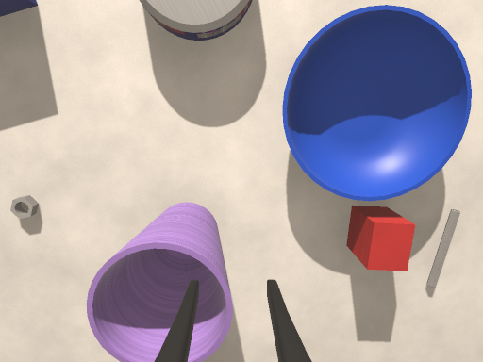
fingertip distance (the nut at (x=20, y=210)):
23.0 centimeters
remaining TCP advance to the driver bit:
15.1 centimeters
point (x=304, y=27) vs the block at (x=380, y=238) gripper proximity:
the block at (x=380, y=238)
